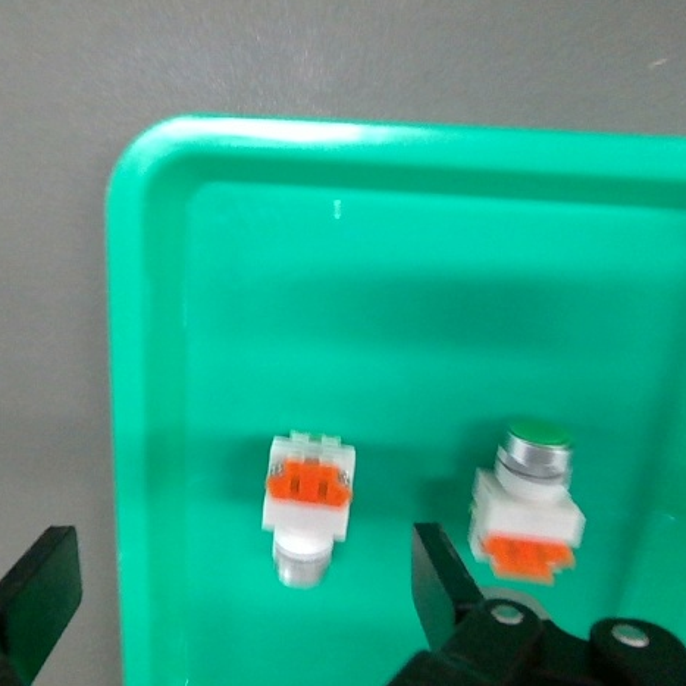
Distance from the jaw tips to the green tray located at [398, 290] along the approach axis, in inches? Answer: ~3.3 in.
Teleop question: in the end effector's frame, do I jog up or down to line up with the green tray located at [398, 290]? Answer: Up.
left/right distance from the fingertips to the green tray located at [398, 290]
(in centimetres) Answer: Right by 5.9 cm.
